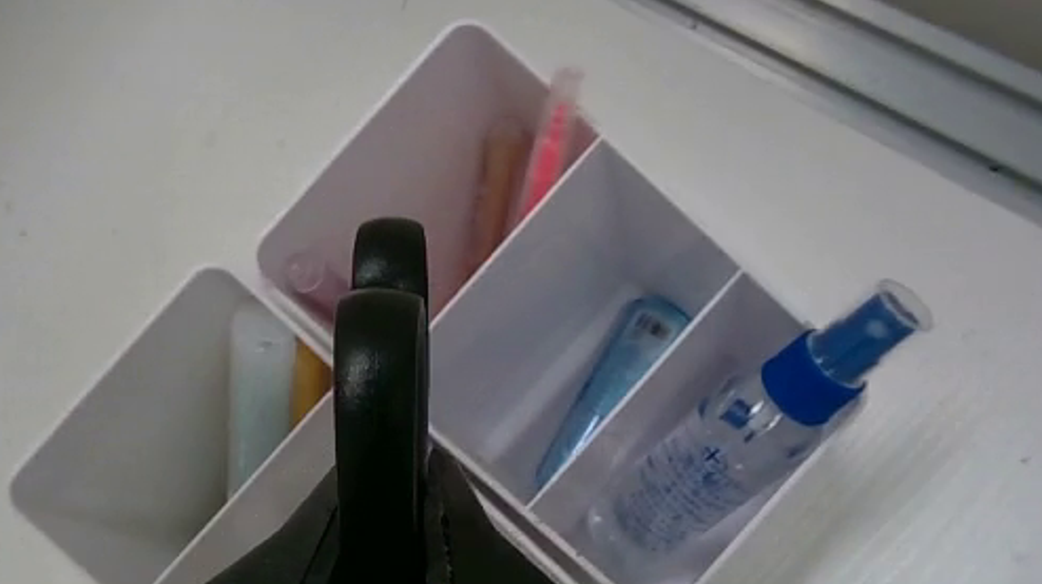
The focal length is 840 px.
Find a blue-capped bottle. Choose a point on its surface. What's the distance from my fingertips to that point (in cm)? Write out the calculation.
Where the fingertips would meet: pixel (399, 476), depth ≈ 14.9 cm
Blue-capped bottle: pixel (754, 431), depth ≈ 24.2 cm
Forward = object depth - fingertip depth = 24.2 - 14.9 = 9.3 cm
Right of the fingertips ≈ 10.0 cm
Down from the fingertips ≈ -0.1 cm
Straight-line distance = √(forward² + right² + down²) = √(9.3² + 10.0² + (-0.1)²) = 13.7 cm
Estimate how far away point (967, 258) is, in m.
0.303
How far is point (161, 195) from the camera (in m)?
0.422
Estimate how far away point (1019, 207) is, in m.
0.322
